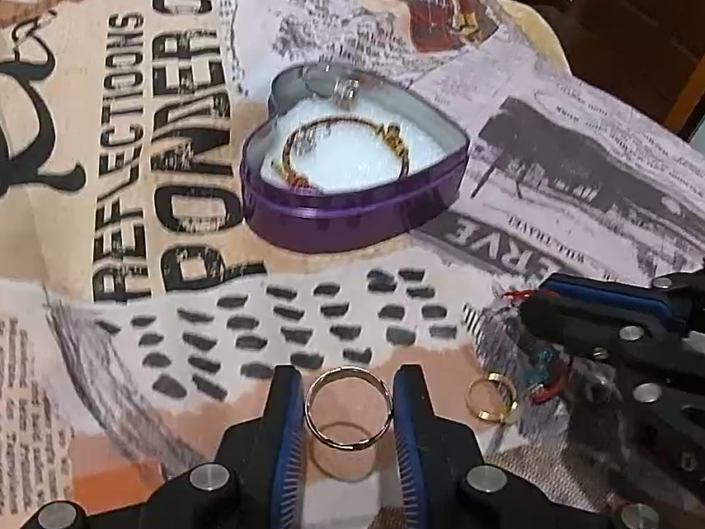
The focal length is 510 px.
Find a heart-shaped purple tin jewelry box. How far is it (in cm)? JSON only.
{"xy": [301, 219], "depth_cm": 20.0}
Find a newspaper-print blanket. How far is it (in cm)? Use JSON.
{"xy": [40, 298], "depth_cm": 15.4}
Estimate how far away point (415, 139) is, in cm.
23.6
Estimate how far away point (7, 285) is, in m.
0.15
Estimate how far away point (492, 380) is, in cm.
17.8
